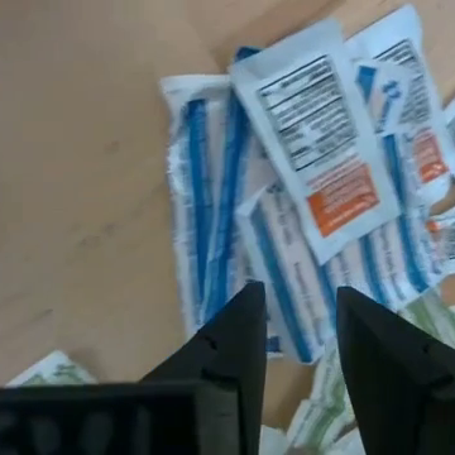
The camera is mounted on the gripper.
Operator: To slide the orange-labelled packet located at (316, 120) away from the blue-striped packet located at (204, 190), which way should I push it, right or left, from the camera's view? Return JSON.
Robot: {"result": "right"}
Operator: If the gripper ignored the item closer to the image's bottom edge, which of the orange-labelled packet located at (316, 120) or the blue-striped packet located at (204, 190) would it pick? Return JSON.
Robot: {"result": "the orange-labelled packet"}
Operator: Suppose the image is rotated so its left edge becomes the top edge. Would the blue-striped packet located at (204, 190) be above or below the orange-labelled packet located at (316, 120)? Return JSON.
Robot: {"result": "above"}
